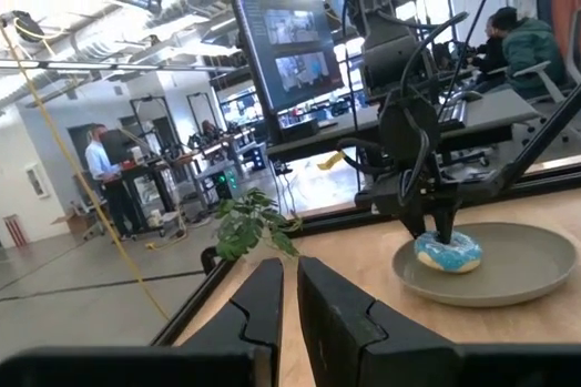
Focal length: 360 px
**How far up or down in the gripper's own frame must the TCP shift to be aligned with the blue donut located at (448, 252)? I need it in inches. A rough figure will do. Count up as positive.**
-6

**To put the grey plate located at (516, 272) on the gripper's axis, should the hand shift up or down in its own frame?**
down

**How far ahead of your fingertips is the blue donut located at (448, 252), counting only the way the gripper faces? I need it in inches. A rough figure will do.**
12

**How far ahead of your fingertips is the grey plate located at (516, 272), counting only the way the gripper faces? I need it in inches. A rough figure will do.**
10

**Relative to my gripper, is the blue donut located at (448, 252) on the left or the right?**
right

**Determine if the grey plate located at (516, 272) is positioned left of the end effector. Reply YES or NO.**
NO

